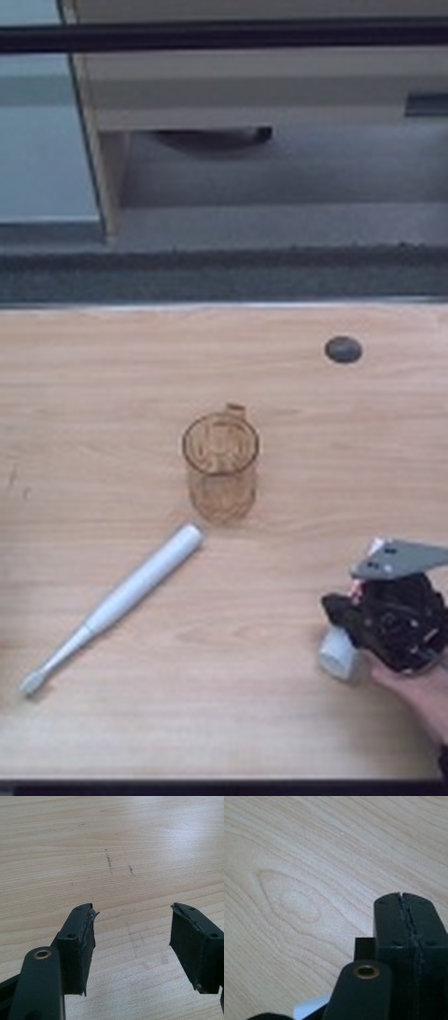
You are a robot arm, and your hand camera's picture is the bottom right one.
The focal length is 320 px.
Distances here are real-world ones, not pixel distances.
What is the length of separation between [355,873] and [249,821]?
0.07m

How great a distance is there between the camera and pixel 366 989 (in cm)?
6.6

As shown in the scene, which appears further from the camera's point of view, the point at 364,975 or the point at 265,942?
the point at 265,942

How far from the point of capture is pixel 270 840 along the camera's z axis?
182 mm

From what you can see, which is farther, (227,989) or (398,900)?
(227,989)

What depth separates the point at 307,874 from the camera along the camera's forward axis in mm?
167

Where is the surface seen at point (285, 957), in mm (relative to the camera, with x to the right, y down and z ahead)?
(-22, 22, 149)

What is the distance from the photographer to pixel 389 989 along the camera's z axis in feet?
0.21

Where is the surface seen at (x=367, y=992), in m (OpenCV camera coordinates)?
(0.007, 0.017, 0.065)

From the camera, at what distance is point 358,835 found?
0.17 meters

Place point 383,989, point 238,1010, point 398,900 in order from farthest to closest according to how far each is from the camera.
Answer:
point 238,1010
point 398,900
point 383,989

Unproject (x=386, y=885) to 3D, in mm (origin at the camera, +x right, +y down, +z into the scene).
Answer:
(25, -11, 154)

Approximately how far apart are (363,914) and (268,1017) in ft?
0.30

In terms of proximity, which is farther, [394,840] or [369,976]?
[394,840]

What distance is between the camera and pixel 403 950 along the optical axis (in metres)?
0.08

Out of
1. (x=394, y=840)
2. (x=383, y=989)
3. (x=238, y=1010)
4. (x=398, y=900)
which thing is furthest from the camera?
(x=394, y=840)

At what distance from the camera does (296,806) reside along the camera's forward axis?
19.0 cm

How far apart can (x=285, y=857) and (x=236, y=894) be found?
3.1 cm

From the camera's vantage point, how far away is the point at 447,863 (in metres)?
0.15

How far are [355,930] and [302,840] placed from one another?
62mm

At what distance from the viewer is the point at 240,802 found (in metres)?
0.20

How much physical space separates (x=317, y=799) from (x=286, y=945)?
0.295 ft
